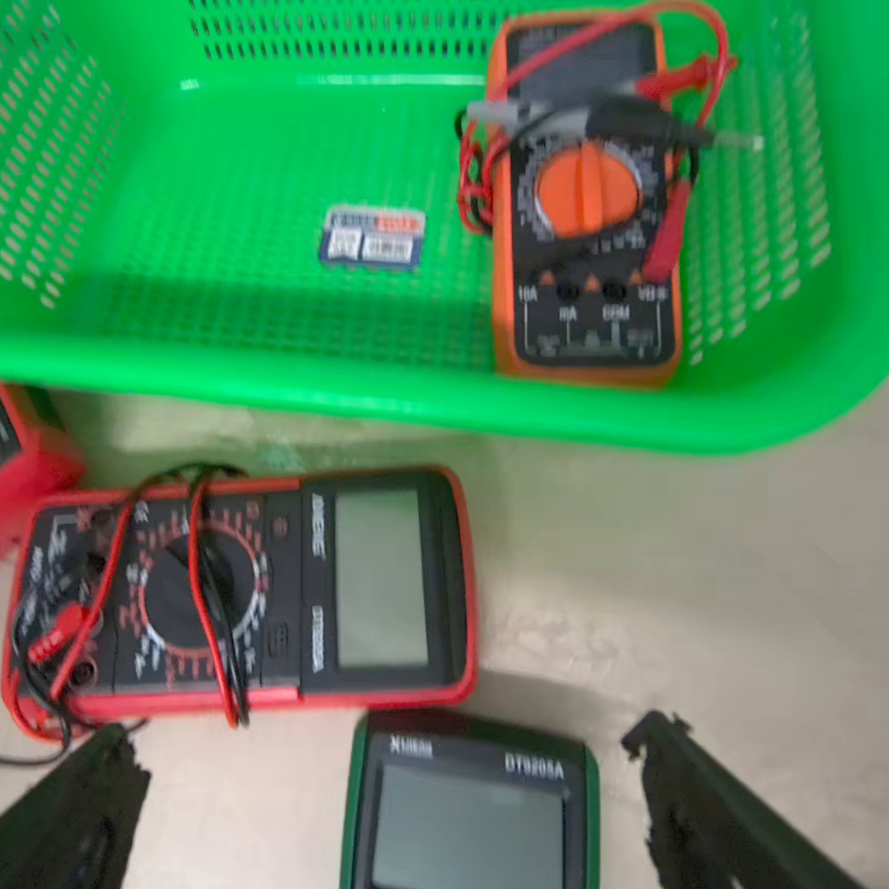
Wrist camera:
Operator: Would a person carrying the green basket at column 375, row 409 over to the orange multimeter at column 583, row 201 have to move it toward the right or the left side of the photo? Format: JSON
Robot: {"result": "right"}
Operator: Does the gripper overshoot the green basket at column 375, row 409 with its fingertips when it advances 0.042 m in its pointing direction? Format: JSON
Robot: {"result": false}
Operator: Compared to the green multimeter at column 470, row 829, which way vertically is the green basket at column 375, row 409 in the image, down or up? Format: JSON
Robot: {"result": "up"}
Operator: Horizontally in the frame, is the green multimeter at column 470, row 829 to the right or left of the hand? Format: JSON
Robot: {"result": "right"}
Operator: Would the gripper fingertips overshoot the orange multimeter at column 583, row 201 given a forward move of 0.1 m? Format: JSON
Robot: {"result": false}
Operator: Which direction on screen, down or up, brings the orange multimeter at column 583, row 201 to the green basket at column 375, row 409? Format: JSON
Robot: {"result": "down"}
